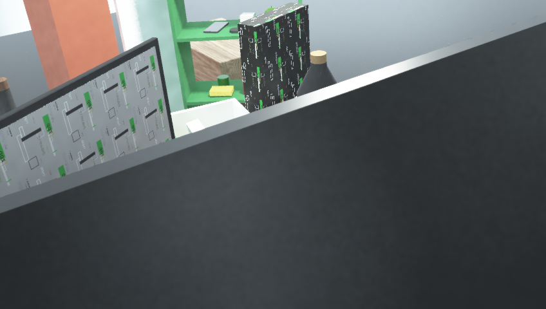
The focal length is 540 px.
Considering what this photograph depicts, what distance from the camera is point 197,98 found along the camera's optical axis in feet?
8.456

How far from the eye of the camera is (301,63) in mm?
1349

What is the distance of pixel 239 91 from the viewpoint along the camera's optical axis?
8.591 ft

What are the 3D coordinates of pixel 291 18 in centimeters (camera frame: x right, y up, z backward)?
(4.5, 31.8, -126.9)

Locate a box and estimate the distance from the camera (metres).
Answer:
[274,55], 1.253 metres

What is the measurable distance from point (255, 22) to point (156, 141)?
0.554 metres

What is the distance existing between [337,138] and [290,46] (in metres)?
0.838

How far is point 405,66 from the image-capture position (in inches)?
20.34

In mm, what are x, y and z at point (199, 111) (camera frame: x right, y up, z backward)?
(-175, 103, -1297)

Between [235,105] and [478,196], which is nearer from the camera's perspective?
[478,196]

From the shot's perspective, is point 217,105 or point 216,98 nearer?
point 217,105

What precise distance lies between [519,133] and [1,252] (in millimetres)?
581

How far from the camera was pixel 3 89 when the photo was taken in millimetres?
1023

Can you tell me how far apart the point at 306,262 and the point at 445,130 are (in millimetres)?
205

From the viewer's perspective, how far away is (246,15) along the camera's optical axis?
2427 mm

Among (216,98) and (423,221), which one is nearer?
(423,221)

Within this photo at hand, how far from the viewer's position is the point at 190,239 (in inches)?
17.31

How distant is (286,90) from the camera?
1.327 meters
